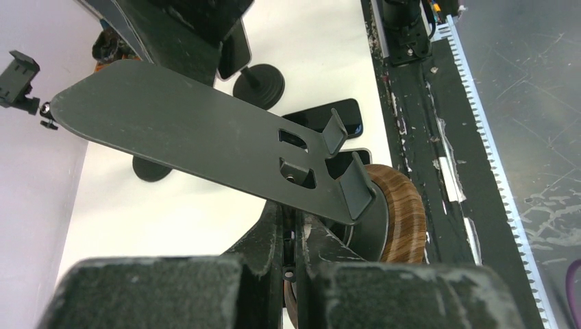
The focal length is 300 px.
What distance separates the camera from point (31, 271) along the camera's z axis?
1.928 feet

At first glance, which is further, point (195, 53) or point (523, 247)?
point (523, 247)

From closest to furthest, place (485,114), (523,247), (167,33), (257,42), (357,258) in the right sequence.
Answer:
(357,258) → (167,33) → (523,247) → (485,114) → (257,42)

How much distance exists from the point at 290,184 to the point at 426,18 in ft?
1.878

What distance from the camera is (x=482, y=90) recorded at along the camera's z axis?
46.4 centimetres

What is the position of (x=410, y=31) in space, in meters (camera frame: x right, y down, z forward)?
(0.208, -0.242, 0.533)

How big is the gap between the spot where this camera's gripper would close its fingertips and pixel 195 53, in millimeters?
104

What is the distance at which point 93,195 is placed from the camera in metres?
0.664

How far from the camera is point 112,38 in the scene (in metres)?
0.738

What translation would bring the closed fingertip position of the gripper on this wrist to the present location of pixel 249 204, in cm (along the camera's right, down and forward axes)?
(-8.0, 5.1, 38.0)

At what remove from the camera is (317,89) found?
0.567 m

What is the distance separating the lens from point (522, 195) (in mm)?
399

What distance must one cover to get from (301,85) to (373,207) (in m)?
0.484

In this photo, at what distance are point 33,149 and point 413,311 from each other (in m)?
0.829

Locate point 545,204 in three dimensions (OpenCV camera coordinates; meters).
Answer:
(0.330, 0.052, 0.387)

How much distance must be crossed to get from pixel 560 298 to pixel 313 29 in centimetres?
59.2

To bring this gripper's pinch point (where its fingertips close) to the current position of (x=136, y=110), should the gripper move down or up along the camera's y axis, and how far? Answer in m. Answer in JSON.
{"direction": "up", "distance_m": 0.036}

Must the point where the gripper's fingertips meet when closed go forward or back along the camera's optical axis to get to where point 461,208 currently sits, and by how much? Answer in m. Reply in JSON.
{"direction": "forward", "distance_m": 0.268}

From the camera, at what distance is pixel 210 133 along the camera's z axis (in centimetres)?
10.4

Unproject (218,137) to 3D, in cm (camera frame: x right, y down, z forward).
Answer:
(-2.7, -1.0, 10.5)

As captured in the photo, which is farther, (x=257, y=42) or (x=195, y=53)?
(x=257, y=42)

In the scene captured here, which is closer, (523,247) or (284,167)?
(284,167)

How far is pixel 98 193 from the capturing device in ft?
2.167

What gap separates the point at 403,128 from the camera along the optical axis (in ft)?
1.594

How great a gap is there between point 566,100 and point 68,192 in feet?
3.159

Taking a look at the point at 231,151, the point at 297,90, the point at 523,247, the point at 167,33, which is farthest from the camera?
the point at 297,90
